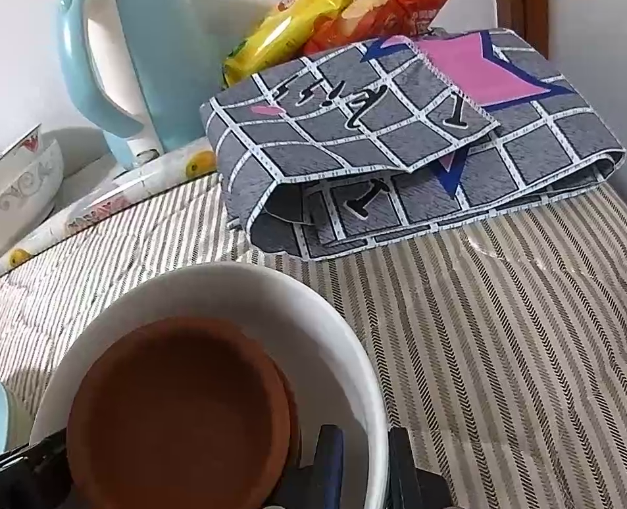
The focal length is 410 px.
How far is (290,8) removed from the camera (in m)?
0.356

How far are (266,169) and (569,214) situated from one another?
0.183 metres

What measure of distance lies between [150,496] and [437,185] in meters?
0.224

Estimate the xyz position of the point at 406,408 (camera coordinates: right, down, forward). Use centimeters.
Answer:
(4.0, 6.7, 16.5)

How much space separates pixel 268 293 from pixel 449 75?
227 mm

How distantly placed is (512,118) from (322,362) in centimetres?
21.8

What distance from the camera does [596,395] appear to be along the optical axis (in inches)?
5.57

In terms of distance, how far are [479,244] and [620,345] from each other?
0.322 ft

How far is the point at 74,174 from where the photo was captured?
1.660ft

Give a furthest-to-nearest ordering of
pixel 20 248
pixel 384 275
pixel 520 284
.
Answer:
pixel 20 248 → pixel 384 275 → pixel 520 284

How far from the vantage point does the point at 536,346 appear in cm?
16.7

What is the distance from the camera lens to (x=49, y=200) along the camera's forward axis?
416 mm

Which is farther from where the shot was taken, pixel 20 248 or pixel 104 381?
pixel 20 248

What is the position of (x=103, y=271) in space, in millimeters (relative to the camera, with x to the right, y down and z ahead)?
(-175, 6, 306)

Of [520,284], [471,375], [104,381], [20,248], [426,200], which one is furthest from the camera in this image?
[20,248]

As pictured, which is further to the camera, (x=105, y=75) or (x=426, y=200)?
(x=105, y=75)

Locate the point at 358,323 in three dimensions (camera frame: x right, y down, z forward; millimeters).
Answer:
(23, 35, 203)

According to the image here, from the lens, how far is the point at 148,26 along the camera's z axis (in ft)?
1.009

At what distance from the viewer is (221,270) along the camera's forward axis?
12.7 centimetres

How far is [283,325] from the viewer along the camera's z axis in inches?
4.90

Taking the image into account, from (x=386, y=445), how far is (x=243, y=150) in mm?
190

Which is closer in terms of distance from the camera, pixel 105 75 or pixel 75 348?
pixel 75 348

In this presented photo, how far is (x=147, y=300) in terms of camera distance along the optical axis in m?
0.133
